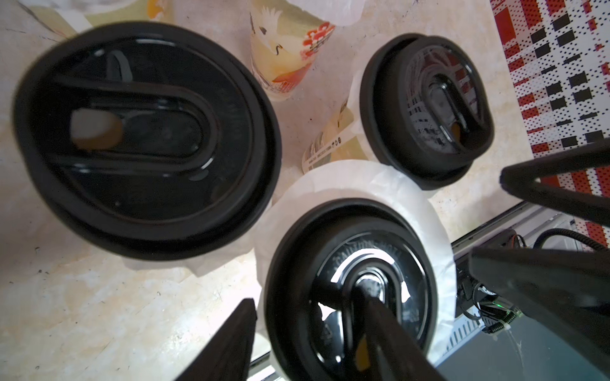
What is the Euclidean distance from the gripper fingertips to the black lid seen at (162,196)? Give it in millimetres. Use a full sentence. Right now, the black lid seen at (162,196) is 73 millimetres from the gripper tips.
